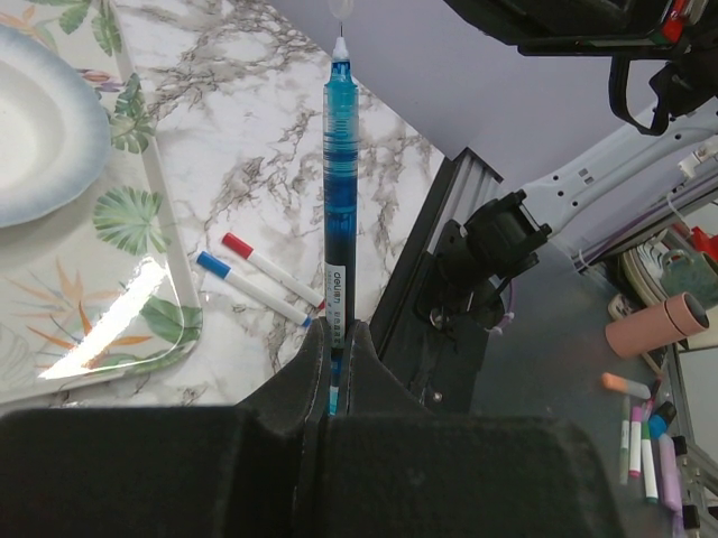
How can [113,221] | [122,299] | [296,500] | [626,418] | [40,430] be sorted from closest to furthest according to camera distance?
[40,430] < [296,500] < [122,299] < [113,221] < [626,418]

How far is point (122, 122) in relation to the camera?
429 millimetres

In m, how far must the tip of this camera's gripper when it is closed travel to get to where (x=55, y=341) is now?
0.269

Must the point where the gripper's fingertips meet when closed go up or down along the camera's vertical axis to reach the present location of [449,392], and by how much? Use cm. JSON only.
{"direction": "down", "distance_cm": 11.5}

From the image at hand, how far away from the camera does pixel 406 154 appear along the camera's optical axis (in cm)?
69.6

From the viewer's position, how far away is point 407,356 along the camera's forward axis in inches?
19.30

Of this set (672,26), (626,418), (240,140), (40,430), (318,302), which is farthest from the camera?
(626,418)

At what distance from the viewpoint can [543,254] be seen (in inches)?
30.26

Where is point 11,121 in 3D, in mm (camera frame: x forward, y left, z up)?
(355, 286, 125)

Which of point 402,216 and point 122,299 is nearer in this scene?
point 122,299

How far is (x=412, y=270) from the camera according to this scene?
1.855ft

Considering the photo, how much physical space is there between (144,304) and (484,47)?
0.614 metres

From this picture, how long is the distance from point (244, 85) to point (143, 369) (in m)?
0.392

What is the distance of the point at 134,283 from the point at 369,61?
0.568 metres

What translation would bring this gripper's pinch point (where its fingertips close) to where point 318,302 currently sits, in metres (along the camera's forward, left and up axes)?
(0.302, 0.039, -0.010)

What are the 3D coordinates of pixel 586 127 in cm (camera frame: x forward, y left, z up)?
(70.5, -36.3, 23.8)

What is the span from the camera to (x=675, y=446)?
2.214 feet

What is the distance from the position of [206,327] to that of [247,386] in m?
0.062

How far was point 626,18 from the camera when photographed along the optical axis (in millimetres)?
116

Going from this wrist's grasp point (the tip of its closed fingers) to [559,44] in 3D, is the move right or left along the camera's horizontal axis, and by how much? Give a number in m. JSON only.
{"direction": "right", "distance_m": 0.069}

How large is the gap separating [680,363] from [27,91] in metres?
1.095

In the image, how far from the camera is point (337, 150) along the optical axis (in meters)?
0.112

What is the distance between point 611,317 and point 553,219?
43.0 centimetres

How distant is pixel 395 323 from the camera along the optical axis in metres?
0.506

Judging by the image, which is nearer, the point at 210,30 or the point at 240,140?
the point at 240,140

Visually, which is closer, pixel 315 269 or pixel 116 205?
pixel 116 205

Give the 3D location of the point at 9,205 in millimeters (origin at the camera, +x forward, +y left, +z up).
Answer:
(298, 242, 47)
